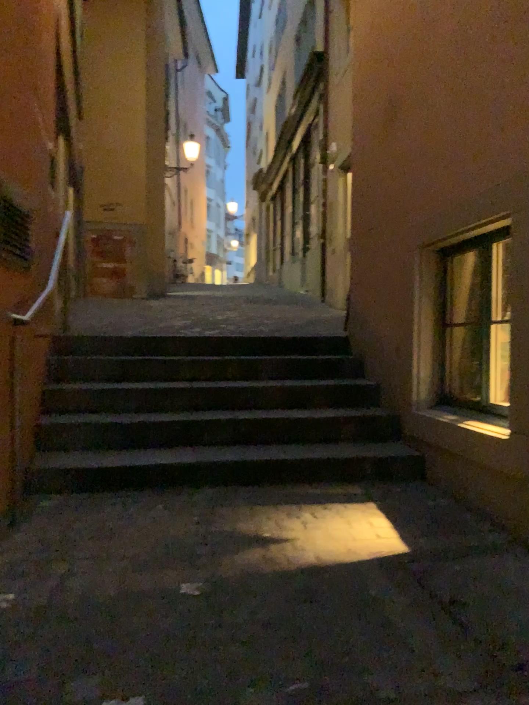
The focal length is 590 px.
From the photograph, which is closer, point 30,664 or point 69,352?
point 30,664

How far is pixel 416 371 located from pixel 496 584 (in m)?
1.56

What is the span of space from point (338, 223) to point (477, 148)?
212 centimetres

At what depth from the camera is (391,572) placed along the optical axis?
2.10 metres

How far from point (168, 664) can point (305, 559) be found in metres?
0.79

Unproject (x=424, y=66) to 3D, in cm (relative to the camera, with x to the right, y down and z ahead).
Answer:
(86, -149, 314)

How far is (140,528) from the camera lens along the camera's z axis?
245 centimetres

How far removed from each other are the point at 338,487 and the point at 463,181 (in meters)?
1.61

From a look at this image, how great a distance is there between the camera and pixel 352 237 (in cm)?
431

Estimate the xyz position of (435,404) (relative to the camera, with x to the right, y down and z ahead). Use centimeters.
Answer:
(94, 33, 322)

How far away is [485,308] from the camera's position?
2.82m

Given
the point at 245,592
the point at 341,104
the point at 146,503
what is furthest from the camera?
the point at 341,104

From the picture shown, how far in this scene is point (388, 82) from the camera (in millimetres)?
3652

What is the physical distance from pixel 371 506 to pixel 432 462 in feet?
1.61

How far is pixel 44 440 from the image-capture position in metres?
3.23

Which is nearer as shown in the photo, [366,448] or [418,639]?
[418,639]

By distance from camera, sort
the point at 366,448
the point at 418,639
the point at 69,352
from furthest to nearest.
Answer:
the point at 69,352, the point at 366,448, the point at 418,639

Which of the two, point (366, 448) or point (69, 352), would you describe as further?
point (69, 352)

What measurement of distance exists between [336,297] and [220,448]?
2116 mm

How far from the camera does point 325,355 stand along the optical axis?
4.38 meters

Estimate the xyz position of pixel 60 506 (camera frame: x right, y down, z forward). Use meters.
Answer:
(-0.93, 0.74, 2.69)

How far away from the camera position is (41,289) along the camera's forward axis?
2.94 m

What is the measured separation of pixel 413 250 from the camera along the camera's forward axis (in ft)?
11.0
